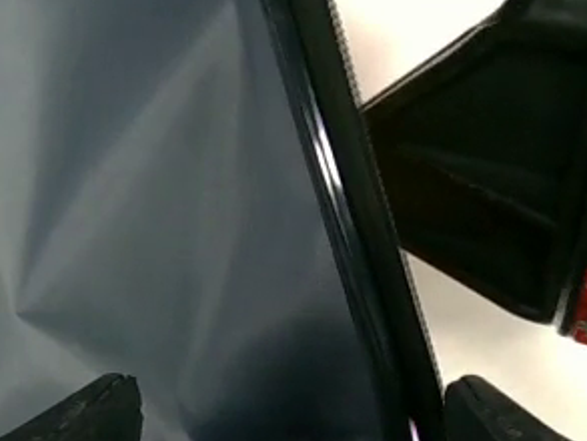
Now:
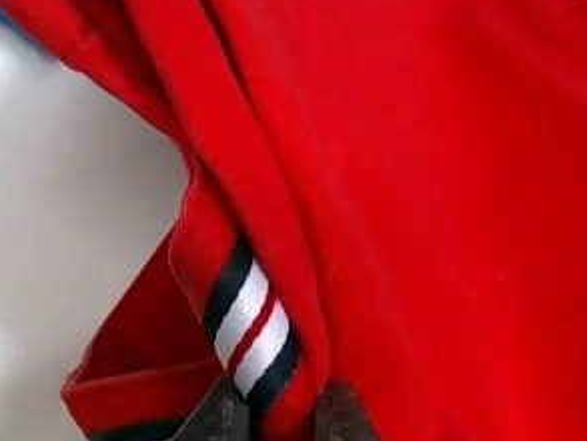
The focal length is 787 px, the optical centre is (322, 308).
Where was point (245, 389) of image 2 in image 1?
moved
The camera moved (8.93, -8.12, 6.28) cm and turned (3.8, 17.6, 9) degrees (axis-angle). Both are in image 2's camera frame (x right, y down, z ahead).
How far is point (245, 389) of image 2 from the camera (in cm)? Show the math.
Match in image 1: it moved, so can't triangulate
Depth ~ 12.1 cm
